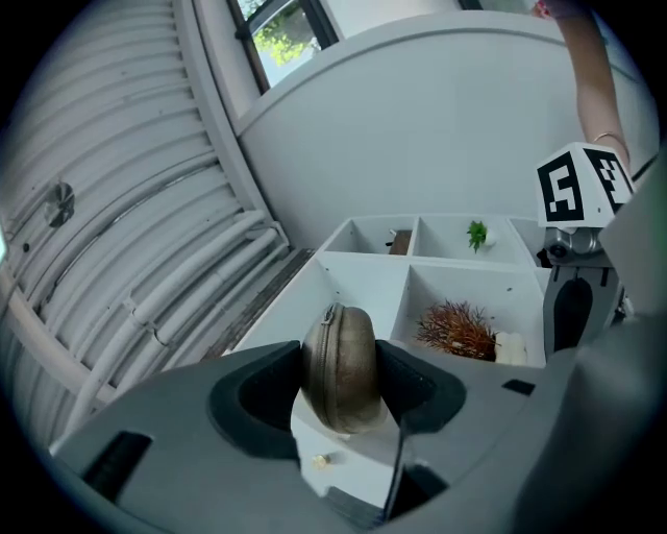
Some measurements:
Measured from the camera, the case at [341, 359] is 0.070m away.
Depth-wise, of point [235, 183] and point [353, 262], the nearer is point [353, 262].
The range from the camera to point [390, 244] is 0.556m.
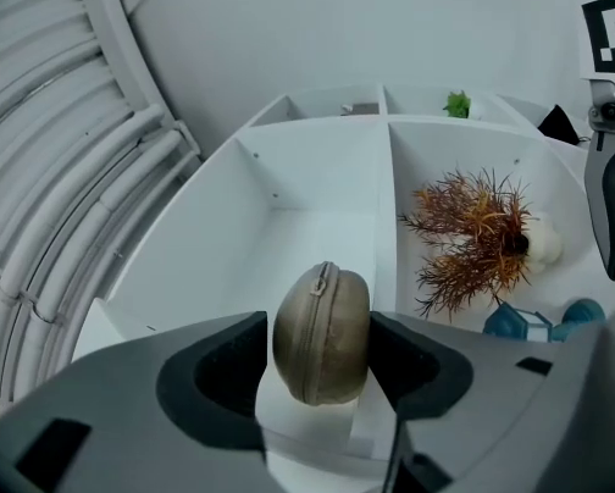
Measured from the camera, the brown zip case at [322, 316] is 0.079m away.
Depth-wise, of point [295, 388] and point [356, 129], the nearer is point [295, 388].
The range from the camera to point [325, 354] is 0.073m.
